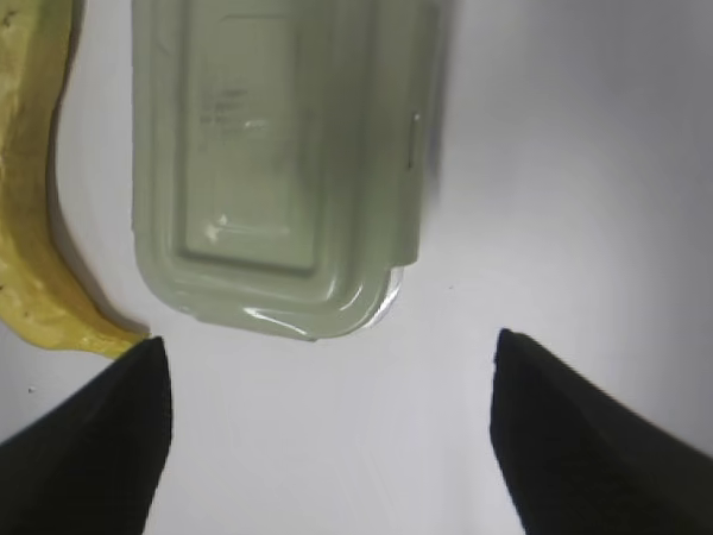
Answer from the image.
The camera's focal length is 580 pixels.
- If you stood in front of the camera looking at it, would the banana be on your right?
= yes
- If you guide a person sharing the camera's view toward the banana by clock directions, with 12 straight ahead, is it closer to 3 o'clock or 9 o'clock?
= 9 o'clock
